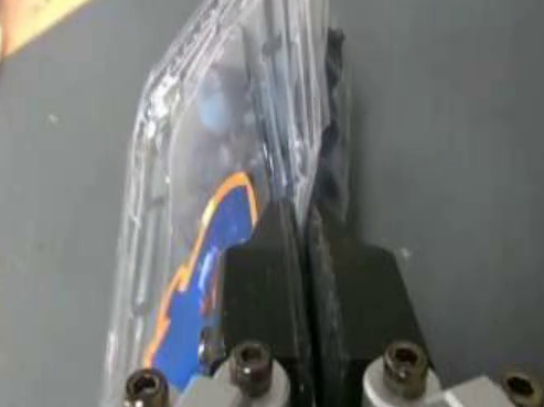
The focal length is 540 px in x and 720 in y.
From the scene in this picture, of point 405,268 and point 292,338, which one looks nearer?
point 292,338

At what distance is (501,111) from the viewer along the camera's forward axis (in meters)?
0.169

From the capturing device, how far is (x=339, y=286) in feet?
0.358

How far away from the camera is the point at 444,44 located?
0.635 ft

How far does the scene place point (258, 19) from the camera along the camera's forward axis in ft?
0.554

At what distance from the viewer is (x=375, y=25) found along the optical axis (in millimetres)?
219

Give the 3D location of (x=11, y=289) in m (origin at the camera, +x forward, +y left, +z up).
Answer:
(0.324, 0.161, -0.040)

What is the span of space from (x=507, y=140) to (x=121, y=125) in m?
0.224

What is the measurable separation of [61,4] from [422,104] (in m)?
0.389

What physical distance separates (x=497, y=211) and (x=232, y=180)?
0.255 ft

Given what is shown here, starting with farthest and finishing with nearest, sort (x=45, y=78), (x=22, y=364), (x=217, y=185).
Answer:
(x=45, y=78) > (x=22, y=364) > (x=217, y=185)

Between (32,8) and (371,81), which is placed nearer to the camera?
(371,81)

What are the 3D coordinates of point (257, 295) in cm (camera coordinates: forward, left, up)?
(10.6, 0.3, -1.4)

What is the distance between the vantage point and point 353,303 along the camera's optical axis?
105 millimetres

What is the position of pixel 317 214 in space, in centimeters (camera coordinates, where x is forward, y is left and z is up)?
(13.1, -1.1, -0.2)

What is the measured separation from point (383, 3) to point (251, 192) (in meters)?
0.101

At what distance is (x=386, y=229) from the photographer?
17.8 centimetres

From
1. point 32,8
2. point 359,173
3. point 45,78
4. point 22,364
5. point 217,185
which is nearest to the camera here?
point 217,185

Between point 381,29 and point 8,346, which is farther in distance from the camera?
point 8,346

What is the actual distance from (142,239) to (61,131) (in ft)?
0.492

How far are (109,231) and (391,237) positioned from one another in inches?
6.45

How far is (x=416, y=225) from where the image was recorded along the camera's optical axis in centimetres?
17.2

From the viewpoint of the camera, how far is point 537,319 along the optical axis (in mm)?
140
